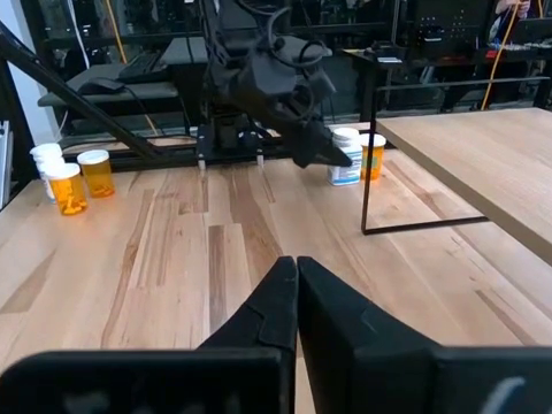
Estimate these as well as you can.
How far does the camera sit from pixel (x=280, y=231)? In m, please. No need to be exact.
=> 0.48 metres
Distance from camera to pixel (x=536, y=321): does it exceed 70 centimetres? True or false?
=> False
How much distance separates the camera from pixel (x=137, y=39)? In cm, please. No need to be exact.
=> 321 centimetres
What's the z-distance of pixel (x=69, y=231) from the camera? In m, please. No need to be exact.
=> 0.48 metres
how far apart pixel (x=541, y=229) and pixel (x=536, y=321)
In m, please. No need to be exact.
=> 0.18 metres
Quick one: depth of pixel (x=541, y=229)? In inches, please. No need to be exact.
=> 8 inches
